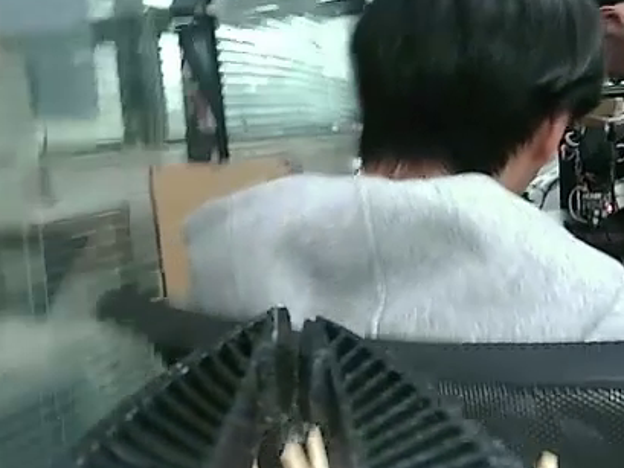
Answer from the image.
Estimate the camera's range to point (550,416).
422 millimeters.
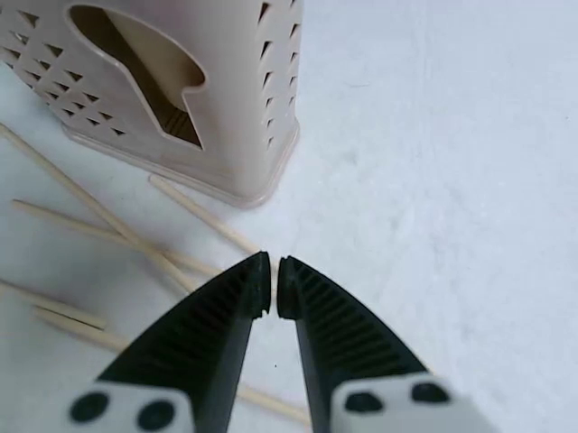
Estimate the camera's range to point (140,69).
164 millimeters.
